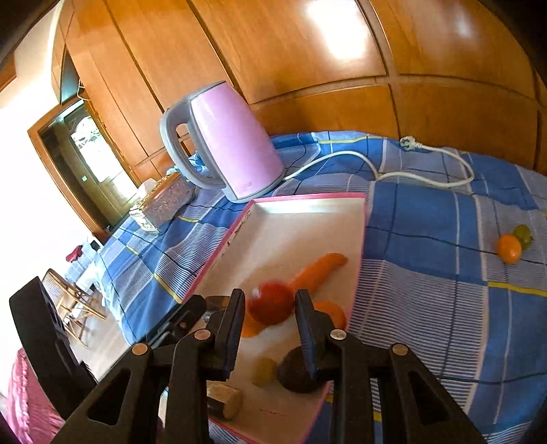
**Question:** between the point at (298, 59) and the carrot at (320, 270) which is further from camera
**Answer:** point at (298, 59)

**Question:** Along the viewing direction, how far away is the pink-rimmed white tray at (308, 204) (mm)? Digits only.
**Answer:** 303

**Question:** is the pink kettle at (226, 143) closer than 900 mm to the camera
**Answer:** yes

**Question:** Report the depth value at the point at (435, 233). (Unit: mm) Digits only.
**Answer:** 202

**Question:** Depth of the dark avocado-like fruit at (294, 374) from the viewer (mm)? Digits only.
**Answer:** 141

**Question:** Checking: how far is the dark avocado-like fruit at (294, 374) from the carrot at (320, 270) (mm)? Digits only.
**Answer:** 108

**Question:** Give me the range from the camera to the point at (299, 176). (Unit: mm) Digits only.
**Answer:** 403

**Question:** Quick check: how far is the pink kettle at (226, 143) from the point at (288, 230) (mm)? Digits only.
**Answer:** 192

